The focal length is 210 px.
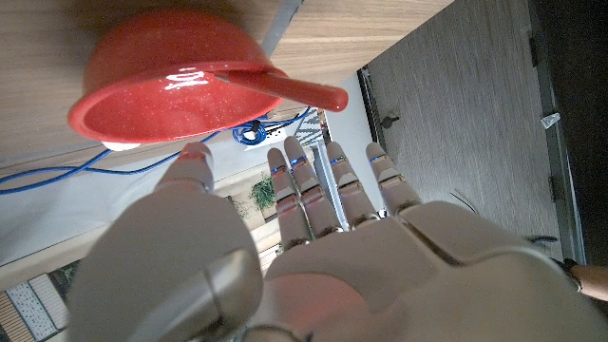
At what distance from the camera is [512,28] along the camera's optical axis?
1102mm

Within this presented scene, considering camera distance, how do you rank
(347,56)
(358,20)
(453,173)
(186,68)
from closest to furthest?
(186,68)
(358,20)
(347,56)
(453,173)

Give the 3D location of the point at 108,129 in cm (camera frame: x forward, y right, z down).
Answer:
(17.2, -15.7, -3.6)

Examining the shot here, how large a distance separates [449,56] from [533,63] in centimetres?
41.5

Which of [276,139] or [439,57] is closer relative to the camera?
[276,139]

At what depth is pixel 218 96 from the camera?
9.56 inches

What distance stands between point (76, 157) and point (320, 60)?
446 millimetres

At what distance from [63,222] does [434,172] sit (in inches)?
80.90

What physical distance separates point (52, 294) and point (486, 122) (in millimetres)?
2021

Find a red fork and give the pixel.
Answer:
[303, 90]

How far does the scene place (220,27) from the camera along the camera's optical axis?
0.128 meters

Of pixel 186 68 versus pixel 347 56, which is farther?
pixel 347 56

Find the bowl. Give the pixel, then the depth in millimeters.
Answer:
[152,90], 206 millimeters

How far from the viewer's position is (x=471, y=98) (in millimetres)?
1356

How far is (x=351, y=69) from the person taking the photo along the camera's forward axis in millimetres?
396

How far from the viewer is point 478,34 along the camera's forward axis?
4.022 ft

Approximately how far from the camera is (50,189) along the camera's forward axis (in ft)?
1.661

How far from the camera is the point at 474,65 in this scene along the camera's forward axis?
1.287 meters

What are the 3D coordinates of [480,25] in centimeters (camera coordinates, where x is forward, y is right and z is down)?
(120.5, 102.3, -80.1)
